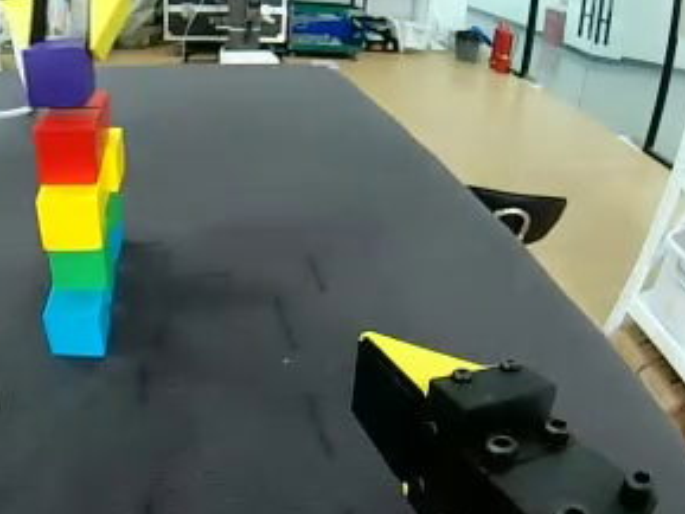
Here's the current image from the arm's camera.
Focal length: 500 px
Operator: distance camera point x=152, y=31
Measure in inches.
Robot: 144.0 inches.
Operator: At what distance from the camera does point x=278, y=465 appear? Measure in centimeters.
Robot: 21.7 centimeters.
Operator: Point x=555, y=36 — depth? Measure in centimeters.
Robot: 388.7 centimeters.
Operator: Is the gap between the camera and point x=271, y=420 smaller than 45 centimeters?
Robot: Yes.
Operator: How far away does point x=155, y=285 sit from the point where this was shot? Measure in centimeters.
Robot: 30.2 centimeters.
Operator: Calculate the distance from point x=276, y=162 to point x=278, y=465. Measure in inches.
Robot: 12.6 inches.
